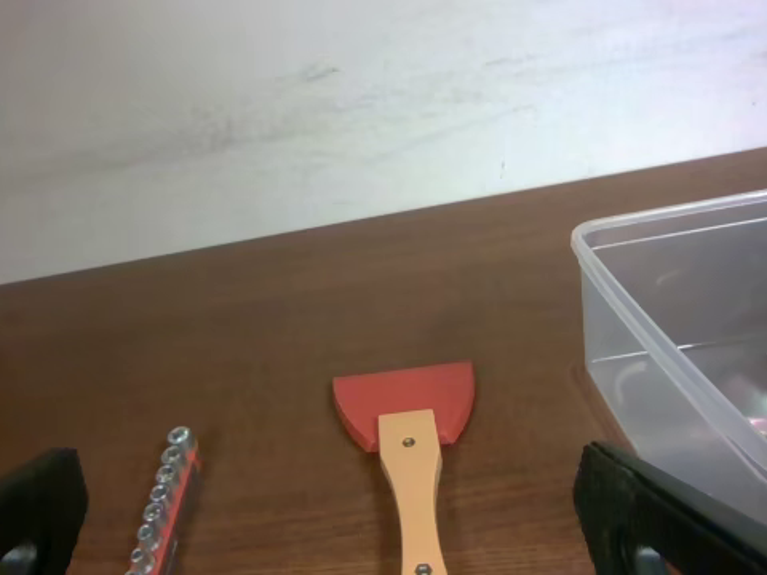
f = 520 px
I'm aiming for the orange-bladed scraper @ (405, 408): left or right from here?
right
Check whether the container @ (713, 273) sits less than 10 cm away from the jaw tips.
no
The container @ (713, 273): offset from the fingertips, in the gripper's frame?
right by 22.5 cm, down by 5.4 cm and forward by 20.7 cm
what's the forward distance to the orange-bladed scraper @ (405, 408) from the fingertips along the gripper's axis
19.2 cm
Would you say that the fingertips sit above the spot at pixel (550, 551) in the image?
yes
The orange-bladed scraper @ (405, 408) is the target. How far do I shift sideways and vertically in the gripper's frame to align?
right by 4.5 cm and down by 14.1 cm
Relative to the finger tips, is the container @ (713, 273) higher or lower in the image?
higher
